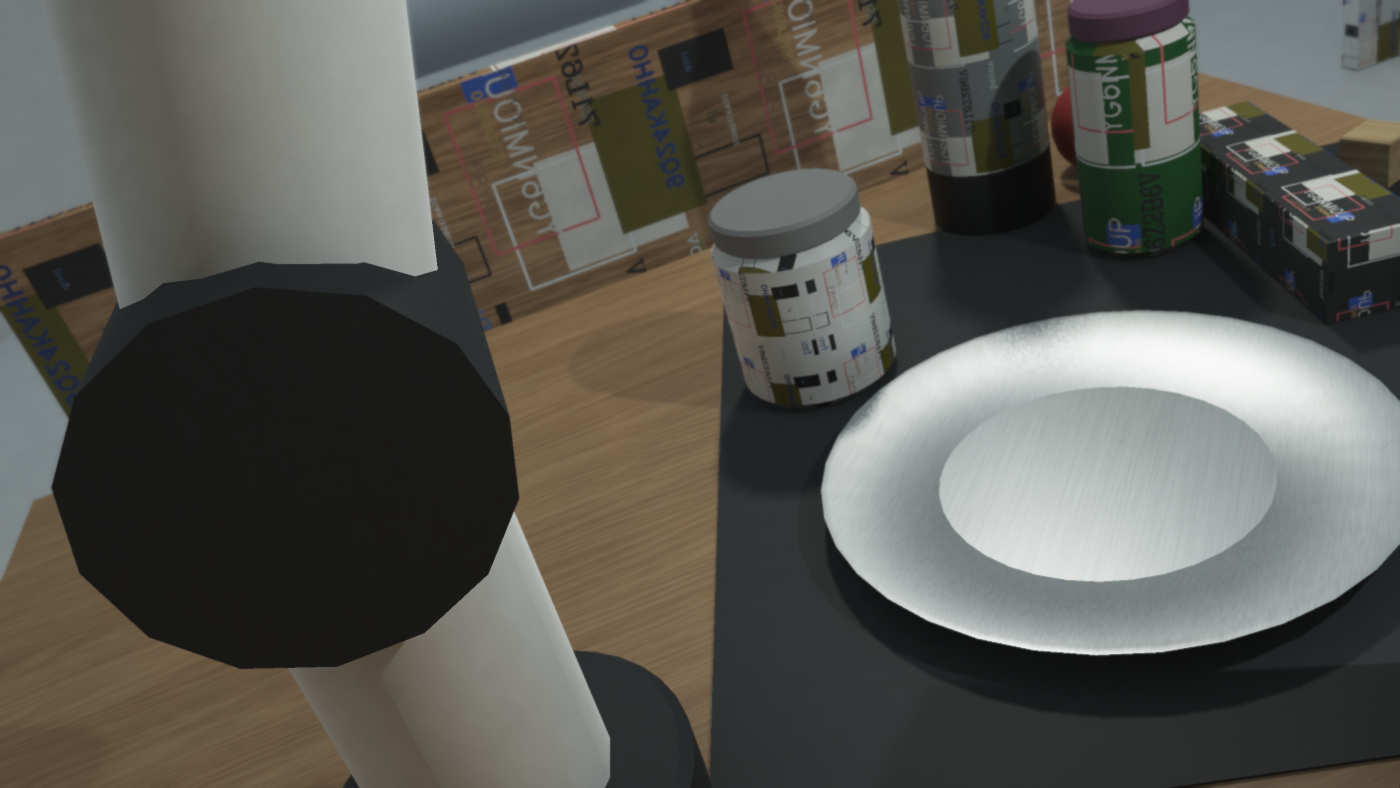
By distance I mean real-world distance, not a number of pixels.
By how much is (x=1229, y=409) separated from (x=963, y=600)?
16.4 cm

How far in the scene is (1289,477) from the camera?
1.487ft

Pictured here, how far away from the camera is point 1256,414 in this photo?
49.1 centimetres

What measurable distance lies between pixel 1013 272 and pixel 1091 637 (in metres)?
0.310

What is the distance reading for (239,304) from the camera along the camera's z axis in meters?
0.238

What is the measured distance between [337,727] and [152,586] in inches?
3.38

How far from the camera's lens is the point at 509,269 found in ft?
3.072

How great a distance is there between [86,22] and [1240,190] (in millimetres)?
549

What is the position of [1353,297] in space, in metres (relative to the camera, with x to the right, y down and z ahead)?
(0.302, -0.045, 0.535)

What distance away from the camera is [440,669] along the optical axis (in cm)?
31.1

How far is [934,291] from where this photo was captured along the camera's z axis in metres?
0.669

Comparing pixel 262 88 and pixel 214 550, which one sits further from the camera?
pixel 214 550

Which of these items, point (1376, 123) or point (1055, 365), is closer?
point (1055, 365)

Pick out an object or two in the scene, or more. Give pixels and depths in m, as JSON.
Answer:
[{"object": "box", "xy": [1301, 213], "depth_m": 0.548}]

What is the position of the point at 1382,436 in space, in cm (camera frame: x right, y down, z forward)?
(26.3, 1.6, 44.7)

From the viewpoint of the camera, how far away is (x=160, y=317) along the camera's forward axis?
0.236 m

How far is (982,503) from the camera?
49.0cm

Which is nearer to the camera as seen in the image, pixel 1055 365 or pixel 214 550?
pixel 214 550
